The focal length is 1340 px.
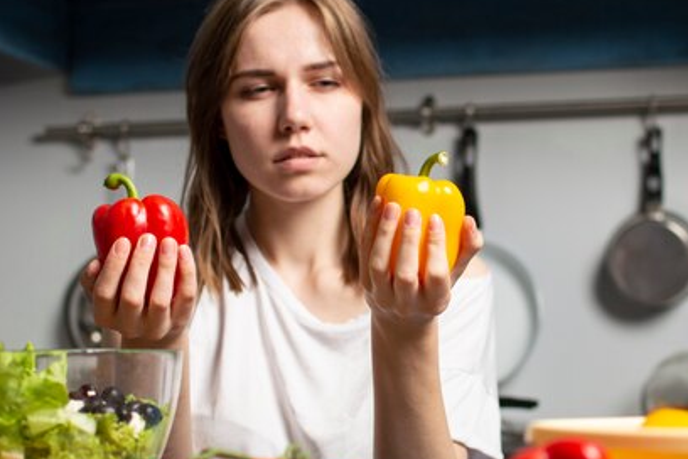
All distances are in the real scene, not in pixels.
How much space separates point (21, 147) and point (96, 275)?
5.27ft

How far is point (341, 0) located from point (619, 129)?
933 mm

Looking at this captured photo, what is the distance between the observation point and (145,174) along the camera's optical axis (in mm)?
2808

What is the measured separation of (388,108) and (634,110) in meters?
0.48

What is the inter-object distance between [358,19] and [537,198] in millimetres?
900

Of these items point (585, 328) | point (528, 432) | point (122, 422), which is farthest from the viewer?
point (585, 328)

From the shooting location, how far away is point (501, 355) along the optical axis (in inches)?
98.8

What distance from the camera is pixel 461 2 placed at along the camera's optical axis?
2.62 metres

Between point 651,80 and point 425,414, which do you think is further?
point 651,80

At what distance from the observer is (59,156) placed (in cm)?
289

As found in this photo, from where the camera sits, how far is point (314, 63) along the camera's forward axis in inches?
65.1

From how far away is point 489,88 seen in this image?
261cm

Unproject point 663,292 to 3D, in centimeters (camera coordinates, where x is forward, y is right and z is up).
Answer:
(243, 58, -12)

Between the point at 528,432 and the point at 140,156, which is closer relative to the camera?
the point at 528,432

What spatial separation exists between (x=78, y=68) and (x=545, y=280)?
3.60 feet

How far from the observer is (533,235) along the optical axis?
8.37 feet

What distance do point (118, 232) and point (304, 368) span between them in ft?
1.37

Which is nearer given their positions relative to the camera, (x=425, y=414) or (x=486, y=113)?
(x=425, y=414)

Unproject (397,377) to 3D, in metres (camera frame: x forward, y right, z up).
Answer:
(1.42, 0.06, -0.16)

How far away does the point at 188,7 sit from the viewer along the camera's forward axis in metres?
2.80

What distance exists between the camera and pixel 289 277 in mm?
1837

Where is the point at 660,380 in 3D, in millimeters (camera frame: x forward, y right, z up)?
(2394, 571, -273)

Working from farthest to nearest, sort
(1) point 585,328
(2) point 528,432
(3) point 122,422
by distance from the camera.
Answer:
(1) point 585,328 > (3) point 122,422 > (2) point 528,432
